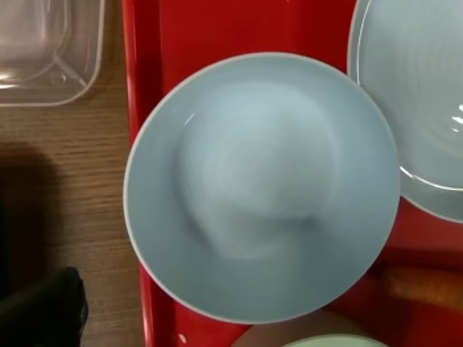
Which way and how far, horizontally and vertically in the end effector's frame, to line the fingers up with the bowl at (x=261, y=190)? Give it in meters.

The gripper should go 0.017 m to the left and 0.053 m down.

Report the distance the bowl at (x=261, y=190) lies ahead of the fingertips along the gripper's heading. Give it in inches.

4.8 in or so.

